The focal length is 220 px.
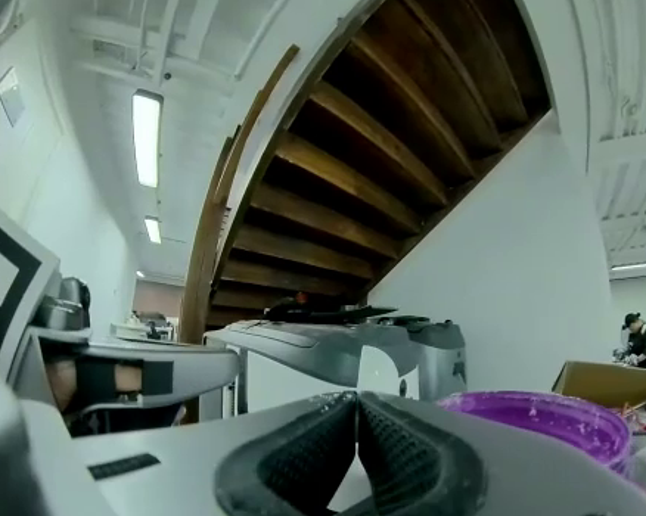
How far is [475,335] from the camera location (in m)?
1.150

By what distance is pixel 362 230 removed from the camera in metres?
1.488

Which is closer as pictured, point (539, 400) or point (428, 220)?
point (539, 400)

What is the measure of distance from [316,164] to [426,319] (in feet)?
3.533

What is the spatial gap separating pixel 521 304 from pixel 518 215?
565mm

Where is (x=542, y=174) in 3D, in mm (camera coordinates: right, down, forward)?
(1359, -592, 993)

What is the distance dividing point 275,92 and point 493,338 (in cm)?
190.2

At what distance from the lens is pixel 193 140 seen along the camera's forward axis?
6.215 ft

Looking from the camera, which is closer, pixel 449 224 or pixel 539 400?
pixel 539 400

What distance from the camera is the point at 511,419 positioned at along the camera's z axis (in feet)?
0.482

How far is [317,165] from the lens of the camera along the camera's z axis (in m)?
1.064

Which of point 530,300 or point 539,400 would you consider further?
point 530,300

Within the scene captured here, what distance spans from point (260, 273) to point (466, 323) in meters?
1.420

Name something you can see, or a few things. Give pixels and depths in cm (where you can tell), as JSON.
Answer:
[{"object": "washing machine", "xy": [347, 345], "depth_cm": 43.2}, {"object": "cardboard box", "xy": [627, 385]}, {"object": "purple bowl", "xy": [539, 423], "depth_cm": 12.3}]

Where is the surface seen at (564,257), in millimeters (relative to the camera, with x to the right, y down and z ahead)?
(1374, -52, 848)

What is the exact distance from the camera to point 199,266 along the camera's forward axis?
4.386ft

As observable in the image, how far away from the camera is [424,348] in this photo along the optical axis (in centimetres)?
88.2

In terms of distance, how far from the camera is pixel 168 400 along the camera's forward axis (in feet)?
0.329
